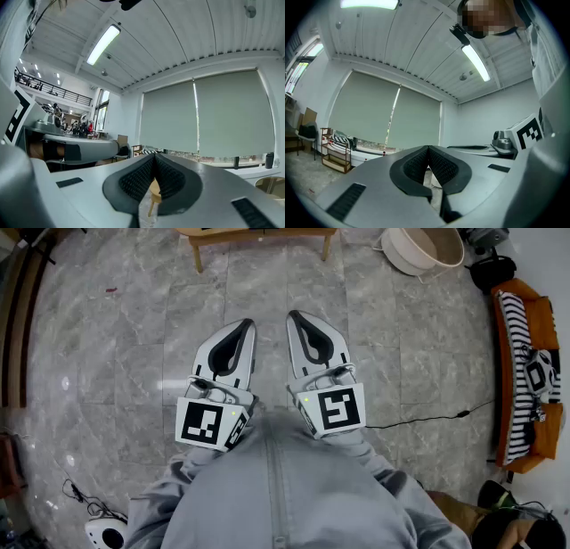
Q: How much distance separates the camera from the spot at (x=176, y=147)? Answer in a sentence.
A: The spot at (x=176, y=147) sits about 6.1 feet away.
Q: What's the distance to the spot at (x=110, y=100) from the camera position? Answer in a sentence.
A: The spot at (x=110, y=100) sits about 14.8 feet away.
Q: Please report the distance between the lens and the spot at (x=166, y=68). Tell me briefly.
A: Roughly 7.1 feet from the viewpoint.
Q: Length of the straight line joining the spot at (x=140, y=129) and the spot at (x=163, y=87)? Answer in a sentence.
A: It comes to 5.3 feet.
Q: how far is the spot at (x=176, y=147) from the spot at (x=126, y=151) in real life
Tell me briefly.
A: roughly 5.0 feet
Q: What is the distance between the spot at (x=166, y=68) and the spot at (x=85, y=77), measured point to point? Tell me briefly.
A: 9.3 feet
Q: Depth reading at the spot at (x=126, y=151)? Answer in a sentence.
A: The camera is 8.0 feet from the spot at (x=126, y=151).
